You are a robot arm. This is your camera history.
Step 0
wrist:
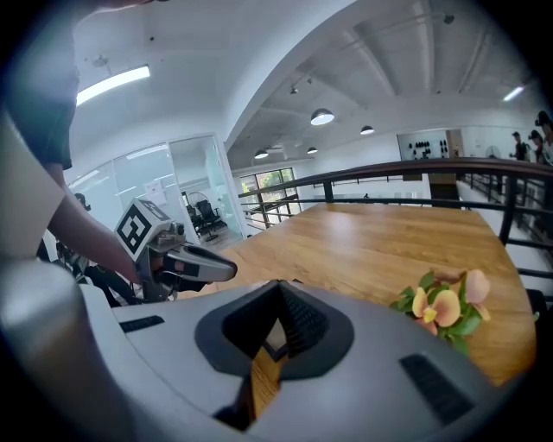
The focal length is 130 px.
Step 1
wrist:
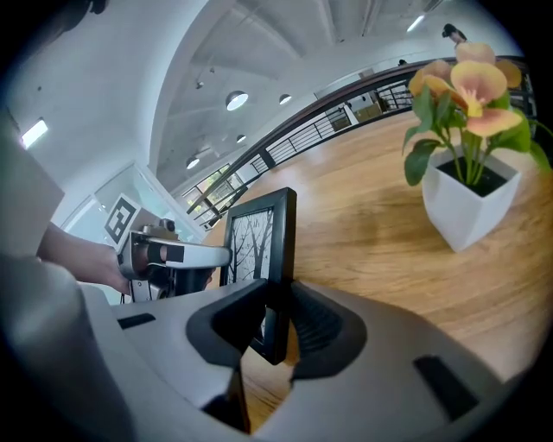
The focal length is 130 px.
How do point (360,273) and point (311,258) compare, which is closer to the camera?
point (360,273)
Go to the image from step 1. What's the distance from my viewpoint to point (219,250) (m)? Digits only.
0.14
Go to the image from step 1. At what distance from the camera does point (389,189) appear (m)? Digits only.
0.16
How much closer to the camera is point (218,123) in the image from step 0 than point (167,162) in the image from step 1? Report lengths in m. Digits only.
1.15
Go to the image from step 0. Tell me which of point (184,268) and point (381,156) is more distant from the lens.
point (381,156)
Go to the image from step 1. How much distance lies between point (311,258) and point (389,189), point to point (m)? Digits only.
0.15
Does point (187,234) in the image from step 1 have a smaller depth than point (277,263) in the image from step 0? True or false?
False
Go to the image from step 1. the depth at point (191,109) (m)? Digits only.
2.56
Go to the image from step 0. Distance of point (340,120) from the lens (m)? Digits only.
4.04
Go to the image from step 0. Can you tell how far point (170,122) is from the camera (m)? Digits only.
1.66
